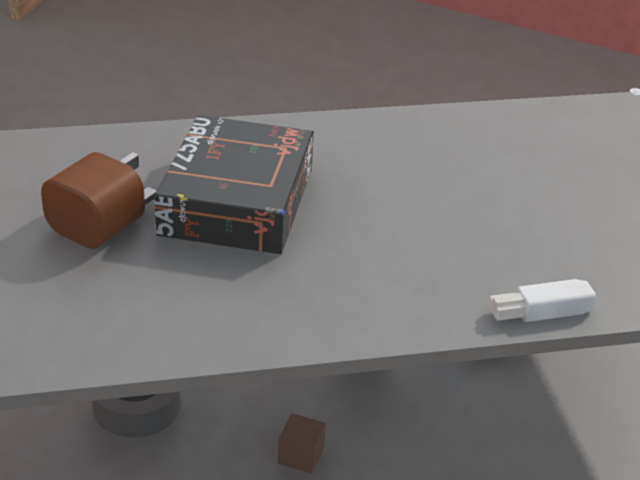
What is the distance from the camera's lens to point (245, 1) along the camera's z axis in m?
3.867

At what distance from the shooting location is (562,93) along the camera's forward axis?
3463mm

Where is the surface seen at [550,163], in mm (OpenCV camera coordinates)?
(140, -46, 703)

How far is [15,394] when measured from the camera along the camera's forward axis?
52.3cm

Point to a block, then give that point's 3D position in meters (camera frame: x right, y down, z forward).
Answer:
[301,443], at (-0.010, 0.115, 0.657)

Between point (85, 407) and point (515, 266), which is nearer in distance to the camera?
point (515, 266)

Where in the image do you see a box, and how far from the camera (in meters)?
(235,184), 0.619 meters

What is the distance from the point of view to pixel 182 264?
0.605m

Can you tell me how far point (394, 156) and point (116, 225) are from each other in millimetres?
183

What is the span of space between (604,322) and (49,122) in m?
2.776

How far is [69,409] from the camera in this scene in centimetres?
69.9

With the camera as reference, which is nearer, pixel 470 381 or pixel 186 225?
pixel 186 225

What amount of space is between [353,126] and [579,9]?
3144 mm

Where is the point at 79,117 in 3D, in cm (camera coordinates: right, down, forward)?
(-66.8, -34.0, 321.8)

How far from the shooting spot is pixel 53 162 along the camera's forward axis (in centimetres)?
67.7

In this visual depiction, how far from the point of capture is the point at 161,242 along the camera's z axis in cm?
62.0

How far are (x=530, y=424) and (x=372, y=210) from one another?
0.563 feet

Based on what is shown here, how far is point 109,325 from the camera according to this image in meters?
0.564

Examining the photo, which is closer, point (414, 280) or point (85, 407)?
point (414, 280)
